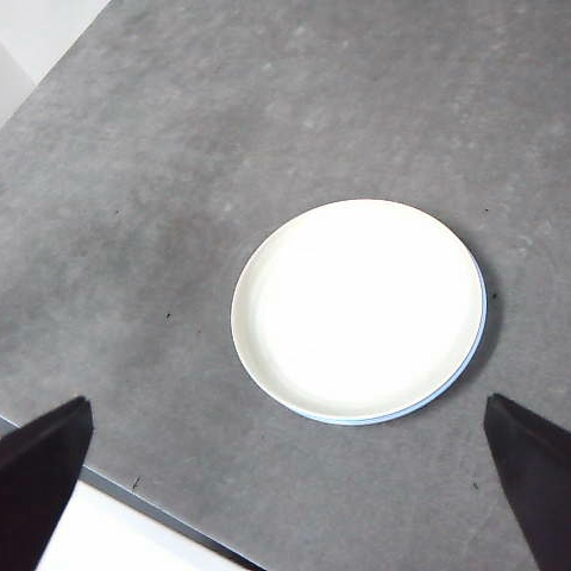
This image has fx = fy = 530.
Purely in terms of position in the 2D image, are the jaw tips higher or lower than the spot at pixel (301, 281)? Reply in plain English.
The jaw tips are lower in the 2D image.
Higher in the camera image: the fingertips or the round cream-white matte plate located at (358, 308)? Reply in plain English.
In the camera image, the round cream-white matte plate located at (358, 308) appears higher than the fingertips.
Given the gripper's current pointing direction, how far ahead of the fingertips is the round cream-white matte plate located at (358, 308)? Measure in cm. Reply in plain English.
The gripper's remaining advance to be level with the round cream-white matte plate located at (358, 308) is 31.4 cm.
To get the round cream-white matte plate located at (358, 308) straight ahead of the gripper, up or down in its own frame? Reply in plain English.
For pointing at the round cream-white matte plate located at (358, 308), the required vertical shift in the gripper's frame is down.
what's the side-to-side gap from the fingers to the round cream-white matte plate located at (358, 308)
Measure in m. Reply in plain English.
The left/right displacement of the round cream-white matte plate located at (358, 308) relative to the tool tip is 0.060 m to the right.
